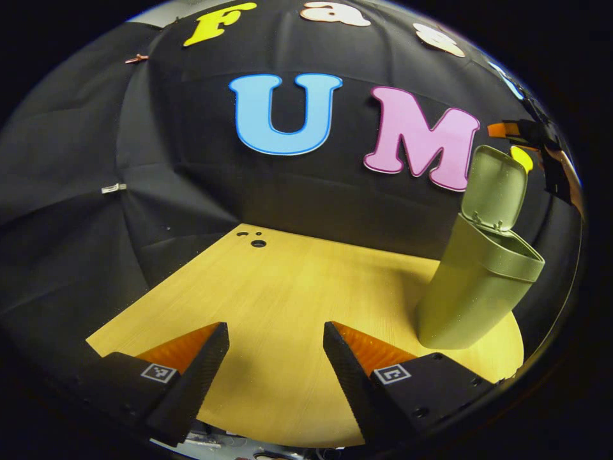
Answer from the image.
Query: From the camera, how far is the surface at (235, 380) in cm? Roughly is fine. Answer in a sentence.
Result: I'd say 24 cm.
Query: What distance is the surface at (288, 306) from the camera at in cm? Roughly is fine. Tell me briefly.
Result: 44 cm.
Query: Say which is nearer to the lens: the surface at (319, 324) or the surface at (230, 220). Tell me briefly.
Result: Going with the surface at (319, 324).
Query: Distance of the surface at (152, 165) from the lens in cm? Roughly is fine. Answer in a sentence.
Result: I'd say 58 cm.
